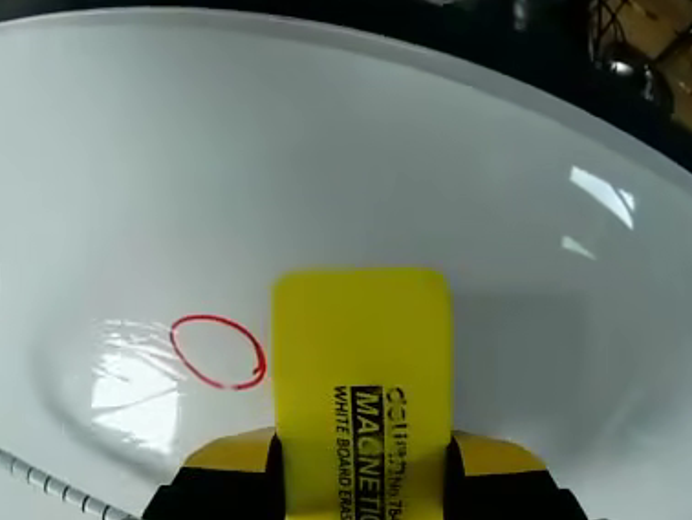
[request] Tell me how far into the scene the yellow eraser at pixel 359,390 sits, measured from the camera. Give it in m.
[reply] 0.091
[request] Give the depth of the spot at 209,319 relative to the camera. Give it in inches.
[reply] 5.8
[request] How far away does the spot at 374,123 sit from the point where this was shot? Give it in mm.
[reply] 161
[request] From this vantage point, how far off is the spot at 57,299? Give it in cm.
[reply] 14.7
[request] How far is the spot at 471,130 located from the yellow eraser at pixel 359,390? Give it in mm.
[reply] 126
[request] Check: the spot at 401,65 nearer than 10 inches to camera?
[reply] yes
